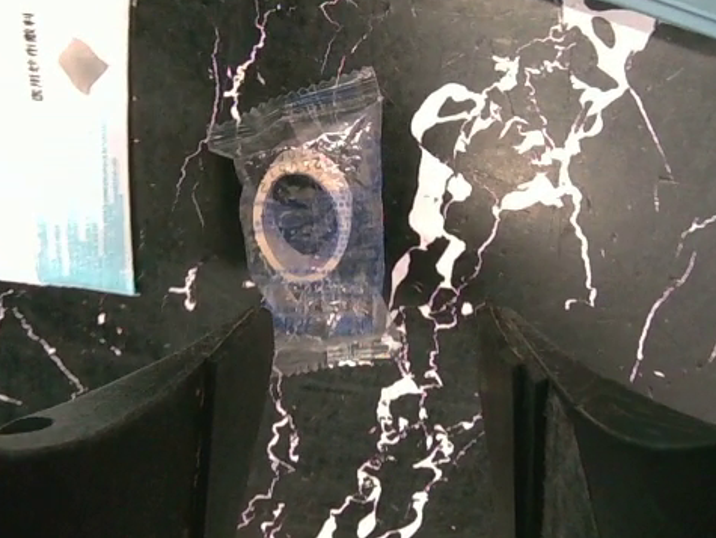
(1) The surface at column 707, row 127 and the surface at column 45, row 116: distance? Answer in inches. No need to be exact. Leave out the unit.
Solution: 8
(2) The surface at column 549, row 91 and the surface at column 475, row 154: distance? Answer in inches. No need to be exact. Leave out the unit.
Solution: 1
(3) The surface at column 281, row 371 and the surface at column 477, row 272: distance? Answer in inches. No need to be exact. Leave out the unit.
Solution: 3
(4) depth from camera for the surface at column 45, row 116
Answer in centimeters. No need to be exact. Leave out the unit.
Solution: 17
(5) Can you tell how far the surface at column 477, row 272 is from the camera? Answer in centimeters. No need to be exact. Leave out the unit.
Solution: 19
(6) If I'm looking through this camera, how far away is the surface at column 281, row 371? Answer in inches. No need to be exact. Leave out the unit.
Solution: 8
